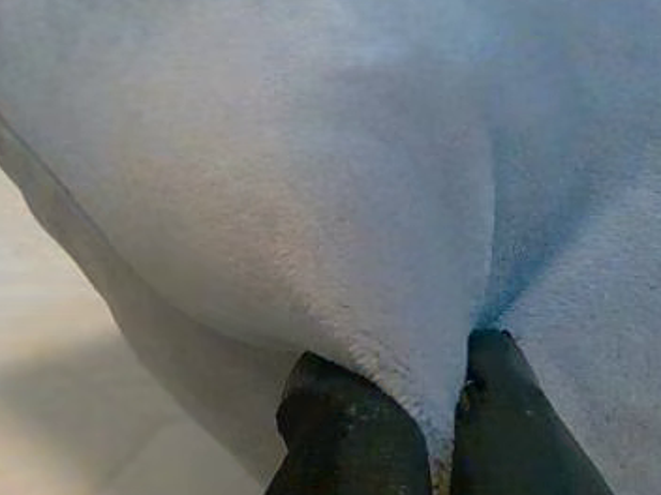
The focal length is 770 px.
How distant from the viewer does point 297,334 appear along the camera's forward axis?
77 millimetres

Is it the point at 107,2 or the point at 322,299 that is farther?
the point at 107,2

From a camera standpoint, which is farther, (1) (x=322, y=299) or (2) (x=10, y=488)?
(2) (x=10, y=488)

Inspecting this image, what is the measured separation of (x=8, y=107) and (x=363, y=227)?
11.2 centimetres

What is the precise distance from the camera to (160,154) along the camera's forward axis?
0.346 feet

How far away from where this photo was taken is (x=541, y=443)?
0.066 m

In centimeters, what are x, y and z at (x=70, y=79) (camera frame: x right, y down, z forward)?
(-4.9, -3.1, 14.9)

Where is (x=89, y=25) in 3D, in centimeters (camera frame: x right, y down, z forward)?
(-4.7, -4.3, 15.6)

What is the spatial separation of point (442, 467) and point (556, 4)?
0.280ft

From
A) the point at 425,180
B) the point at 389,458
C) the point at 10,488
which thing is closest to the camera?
the point at 389,458

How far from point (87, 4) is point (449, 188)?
4.02 inches

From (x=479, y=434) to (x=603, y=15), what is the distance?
85 mm

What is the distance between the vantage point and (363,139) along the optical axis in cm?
9.1

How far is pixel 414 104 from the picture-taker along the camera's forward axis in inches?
3.93

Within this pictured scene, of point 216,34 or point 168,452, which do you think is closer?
point 216,34

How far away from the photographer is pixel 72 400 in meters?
0.347

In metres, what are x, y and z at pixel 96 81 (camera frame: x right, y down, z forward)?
(-0.041, -0.029, 0.140)

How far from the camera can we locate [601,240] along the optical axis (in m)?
0.104

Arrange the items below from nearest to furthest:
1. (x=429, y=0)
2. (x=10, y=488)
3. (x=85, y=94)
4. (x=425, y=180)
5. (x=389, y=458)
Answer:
1. (x=389, y=458)
2. (x=425, y=180)
3. (x=429, y=0)
4. (x=85, y=94)
5. (x=10, y=488)

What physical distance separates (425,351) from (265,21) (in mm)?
70

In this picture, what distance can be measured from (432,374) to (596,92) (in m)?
0.064

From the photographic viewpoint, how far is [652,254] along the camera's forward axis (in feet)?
0.337

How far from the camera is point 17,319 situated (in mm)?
390
